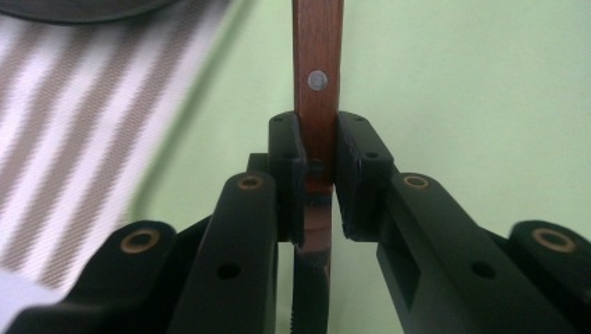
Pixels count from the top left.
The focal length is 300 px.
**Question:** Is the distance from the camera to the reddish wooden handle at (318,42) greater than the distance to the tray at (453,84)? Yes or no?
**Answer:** No

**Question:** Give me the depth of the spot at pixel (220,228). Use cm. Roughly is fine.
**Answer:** 6 cm

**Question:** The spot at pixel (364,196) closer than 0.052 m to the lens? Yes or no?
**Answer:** No

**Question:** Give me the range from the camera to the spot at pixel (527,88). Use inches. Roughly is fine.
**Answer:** 7 in

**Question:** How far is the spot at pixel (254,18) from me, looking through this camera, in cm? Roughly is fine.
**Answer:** 16 cm

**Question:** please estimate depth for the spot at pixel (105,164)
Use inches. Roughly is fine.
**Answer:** 6 in

